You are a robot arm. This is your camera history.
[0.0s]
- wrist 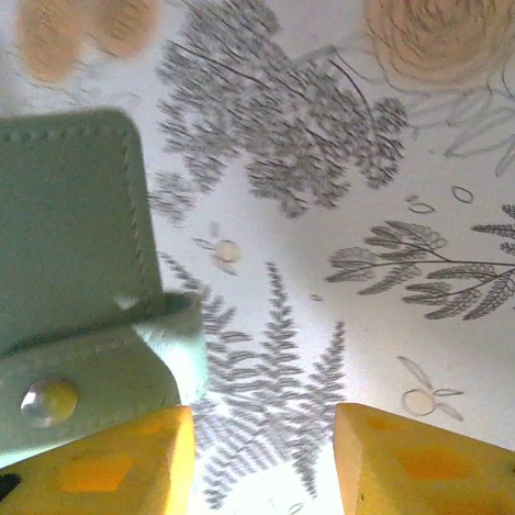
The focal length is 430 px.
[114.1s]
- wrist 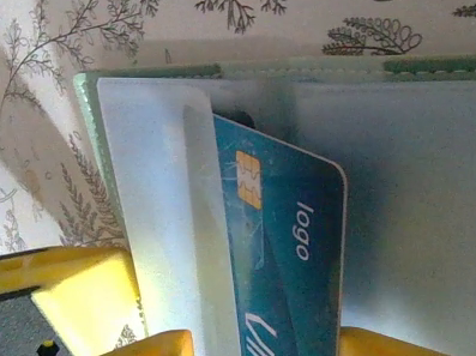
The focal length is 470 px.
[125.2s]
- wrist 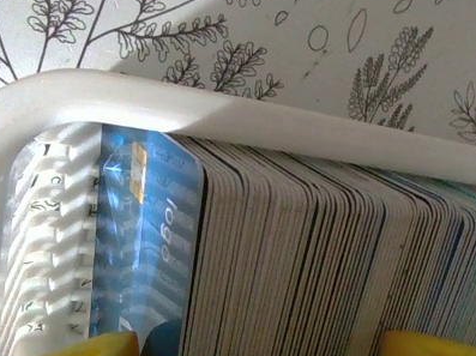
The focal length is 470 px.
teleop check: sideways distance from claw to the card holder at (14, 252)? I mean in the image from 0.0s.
47 mm left.
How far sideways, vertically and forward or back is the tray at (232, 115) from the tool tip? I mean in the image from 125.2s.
6 mm left, 47 mm up and 7 mm forward.
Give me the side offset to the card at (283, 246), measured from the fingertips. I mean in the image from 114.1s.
4 mm right.
